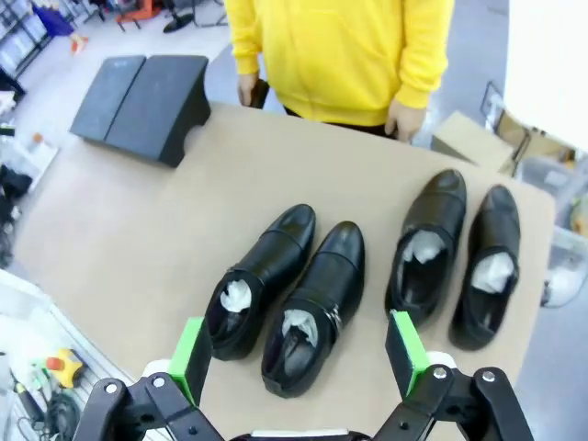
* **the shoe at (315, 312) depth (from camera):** 40.1 cm
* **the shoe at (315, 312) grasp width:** 8.1 cm
